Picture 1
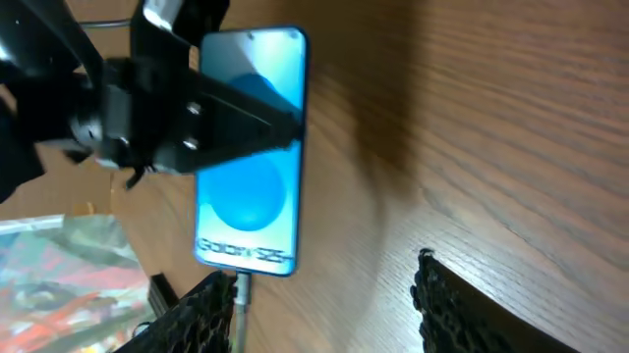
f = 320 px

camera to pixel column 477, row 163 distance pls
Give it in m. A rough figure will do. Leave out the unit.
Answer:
0.21
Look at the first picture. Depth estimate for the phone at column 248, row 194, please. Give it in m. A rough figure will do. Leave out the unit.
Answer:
0.21
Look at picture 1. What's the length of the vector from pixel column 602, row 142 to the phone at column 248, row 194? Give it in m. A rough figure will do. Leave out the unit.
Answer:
0.20
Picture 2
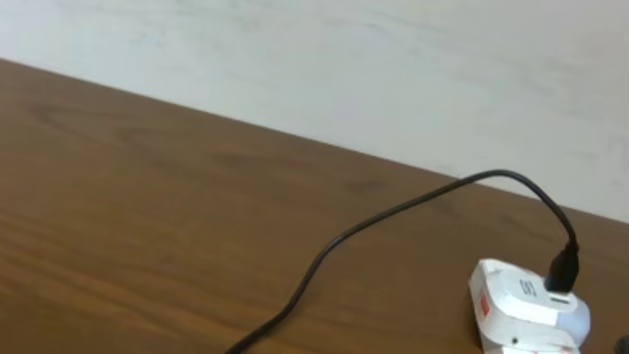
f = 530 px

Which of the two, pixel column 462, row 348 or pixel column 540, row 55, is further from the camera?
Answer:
pixel column 540, row 55
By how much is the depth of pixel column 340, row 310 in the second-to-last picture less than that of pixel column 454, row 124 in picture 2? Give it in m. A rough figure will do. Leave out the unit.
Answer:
0.30
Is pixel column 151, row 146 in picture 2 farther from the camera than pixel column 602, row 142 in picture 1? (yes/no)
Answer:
Yes.
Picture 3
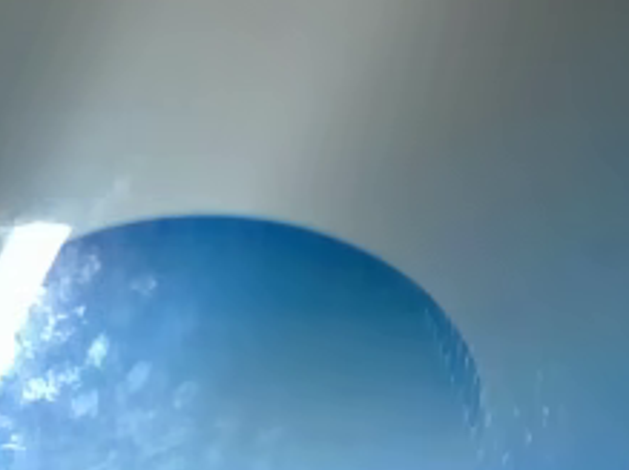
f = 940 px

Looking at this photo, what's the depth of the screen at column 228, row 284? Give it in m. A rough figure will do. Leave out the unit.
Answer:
0.07
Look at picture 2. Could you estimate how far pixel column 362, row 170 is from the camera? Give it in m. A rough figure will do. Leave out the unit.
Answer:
0.57
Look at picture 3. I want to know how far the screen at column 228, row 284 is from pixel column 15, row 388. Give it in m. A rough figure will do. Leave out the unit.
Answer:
0.02
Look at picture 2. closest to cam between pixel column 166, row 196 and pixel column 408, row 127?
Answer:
pixel column 166, row 196
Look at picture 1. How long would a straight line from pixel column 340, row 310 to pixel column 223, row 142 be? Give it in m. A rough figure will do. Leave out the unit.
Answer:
0.20
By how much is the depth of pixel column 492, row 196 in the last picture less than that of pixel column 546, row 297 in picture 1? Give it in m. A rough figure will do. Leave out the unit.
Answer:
0.12
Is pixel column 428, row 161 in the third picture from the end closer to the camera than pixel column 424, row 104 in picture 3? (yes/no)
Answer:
No.
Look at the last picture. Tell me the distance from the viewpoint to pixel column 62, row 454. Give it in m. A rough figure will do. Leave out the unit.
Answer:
0.08
